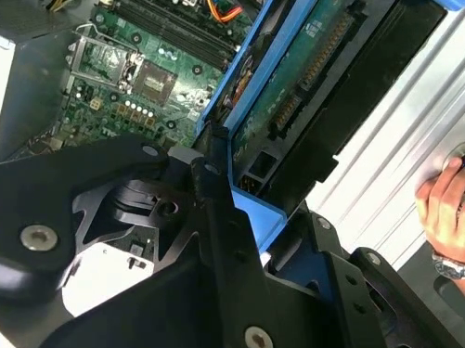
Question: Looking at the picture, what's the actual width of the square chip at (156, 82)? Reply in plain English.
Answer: I'd put it at 41 mm.

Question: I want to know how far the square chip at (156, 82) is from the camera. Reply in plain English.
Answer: Looks like 427 mm.

